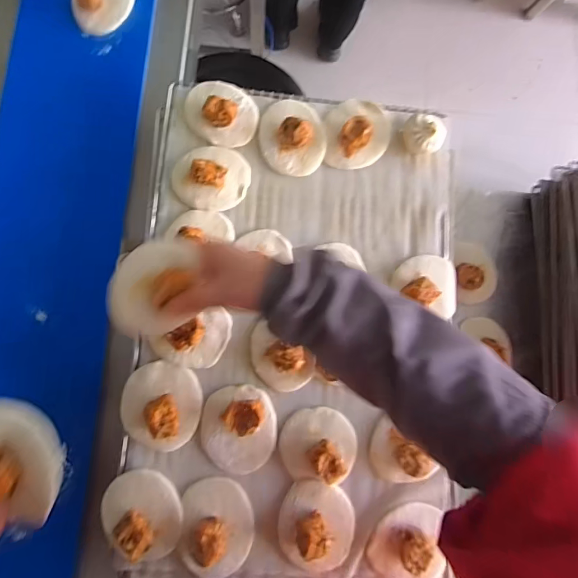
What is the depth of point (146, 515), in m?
0.438
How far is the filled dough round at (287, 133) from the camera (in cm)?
55.0
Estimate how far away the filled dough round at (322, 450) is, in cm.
48.6
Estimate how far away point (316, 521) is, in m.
0.455
